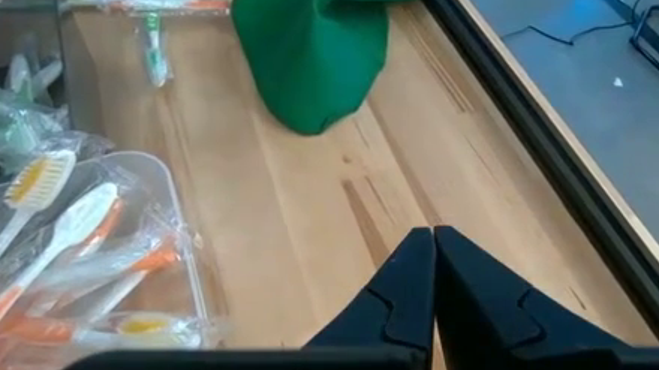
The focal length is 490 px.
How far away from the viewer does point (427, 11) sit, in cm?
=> 44.1cm.
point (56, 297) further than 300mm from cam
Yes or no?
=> No.
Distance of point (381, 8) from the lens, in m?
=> 0.425m.
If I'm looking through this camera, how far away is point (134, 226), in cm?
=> 23.2cm.
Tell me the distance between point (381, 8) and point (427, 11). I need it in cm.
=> 4.9cm.
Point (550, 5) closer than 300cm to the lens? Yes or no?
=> Yes.
